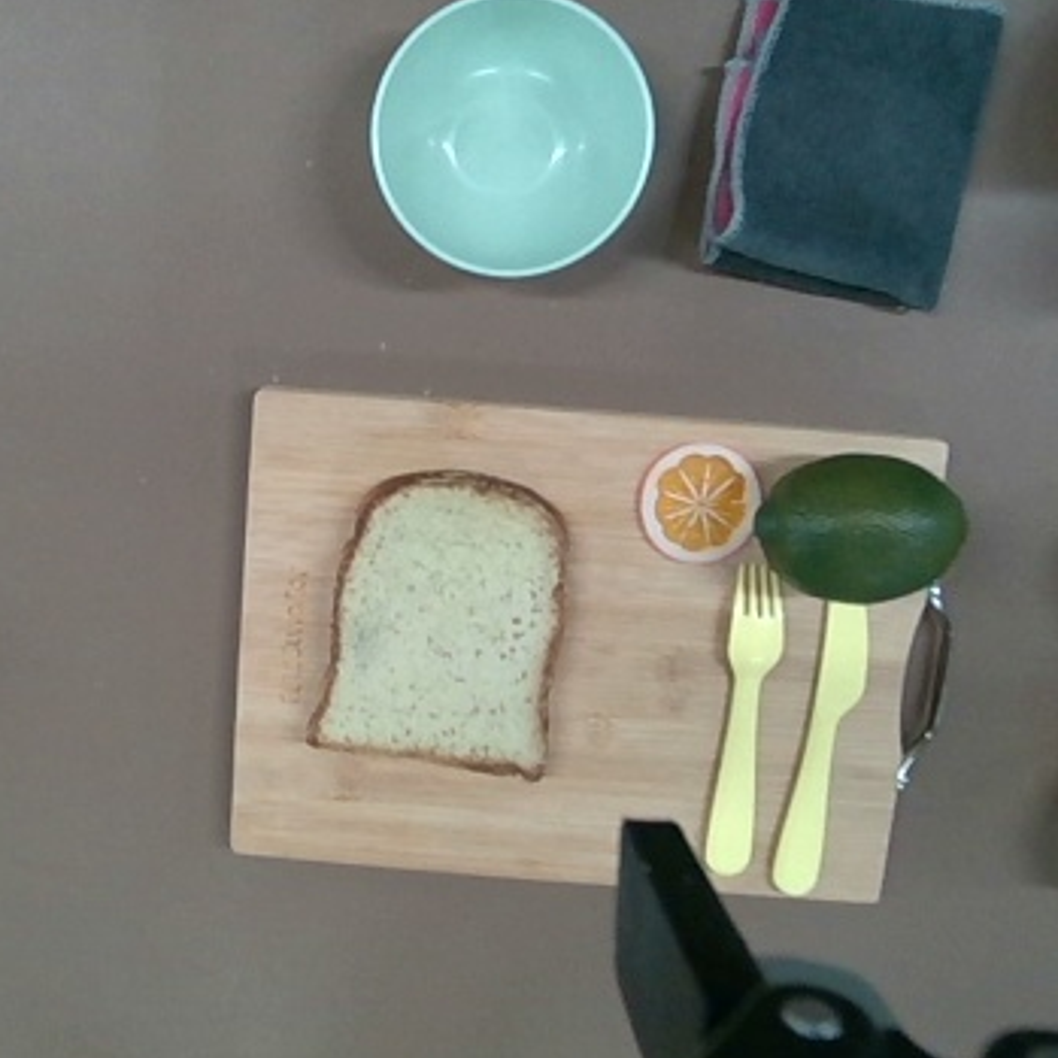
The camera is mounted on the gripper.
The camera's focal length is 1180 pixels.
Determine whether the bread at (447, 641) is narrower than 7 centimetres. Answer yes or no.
No
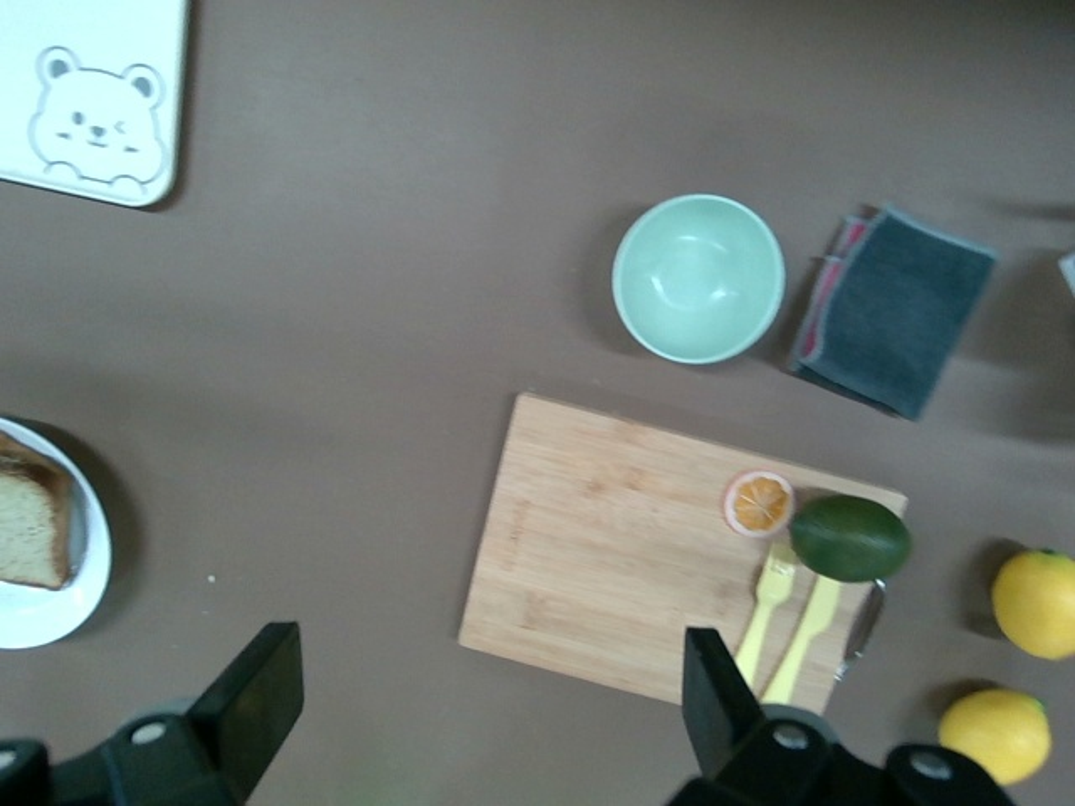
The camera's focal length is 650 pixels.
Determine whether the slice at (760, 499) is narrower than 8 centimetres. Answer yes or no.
Yes
